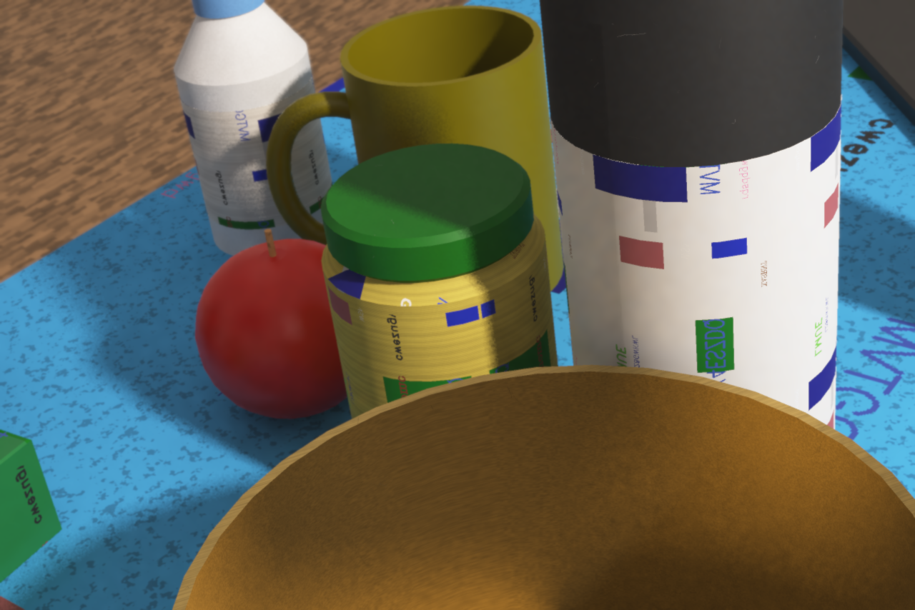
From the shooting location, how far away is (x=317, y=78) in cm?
256.3

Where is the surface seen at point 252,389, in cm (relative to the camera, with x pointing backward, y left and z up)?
(-52.0, 7.2, -3.0)

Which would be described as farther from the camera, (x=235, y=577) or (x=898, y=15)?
(x=898, y=15)

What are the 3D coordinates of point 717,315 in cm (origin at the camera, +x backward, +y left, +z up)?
(-38.2, -6.7, -0.3)

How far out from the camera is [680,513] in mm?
403

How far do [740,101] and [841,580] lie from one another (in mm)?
122

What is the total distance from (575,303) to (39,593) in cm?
20.7

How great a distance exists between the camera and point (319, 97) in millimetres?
573

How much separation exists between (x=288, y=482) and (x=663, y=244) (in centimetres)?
11.2

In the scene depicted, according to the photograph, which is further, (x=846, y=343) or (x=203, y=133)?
(x=203, y=133)

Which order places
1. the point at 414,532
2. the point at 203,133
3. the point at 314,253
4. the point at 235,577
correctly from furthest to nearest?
the point at 203,133, the point at 314,253, the point at 414,532, the point at 235,577

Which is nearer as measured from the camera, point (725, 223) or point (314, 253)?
point (725, 223)

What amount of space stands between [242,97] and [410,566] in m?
0.270

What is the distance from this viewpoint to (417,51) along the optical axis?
0.607 meters

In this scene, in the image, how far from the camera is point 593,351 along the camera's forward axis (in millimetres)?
410

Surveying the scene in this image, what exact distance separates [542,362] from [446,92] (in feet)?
0.417

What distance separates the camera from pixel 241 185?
0.636 metres

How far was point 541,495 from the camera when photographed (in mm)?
410

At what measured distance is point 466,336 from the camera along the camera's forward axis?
17.10 inches

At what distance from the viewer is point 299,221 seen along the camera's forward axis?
59.7 cm

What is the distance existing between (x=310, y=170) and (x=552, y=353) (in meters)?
0.215

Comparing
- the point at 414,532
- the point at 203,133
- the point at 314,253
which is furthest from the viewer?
the point at 203,133

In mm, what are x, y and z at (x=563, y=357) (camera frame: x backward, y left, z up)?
(-563, -40, -20)
